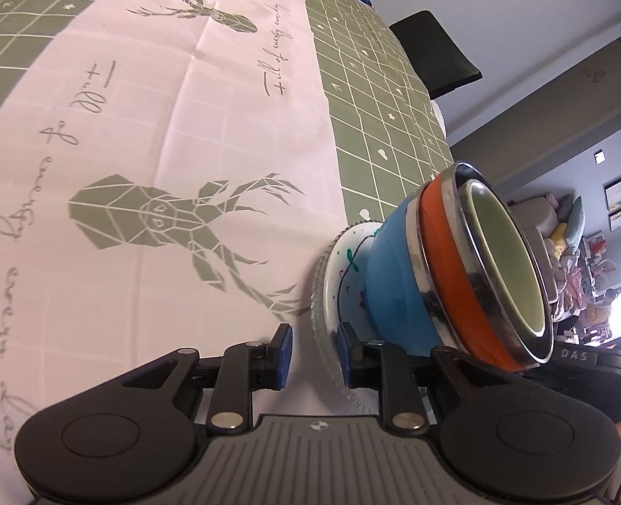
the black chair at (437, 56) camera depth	595 mm.
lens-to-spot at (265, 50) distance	297 mm.
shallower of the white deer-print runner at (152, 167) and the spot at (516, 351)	The spot at (516, 351).
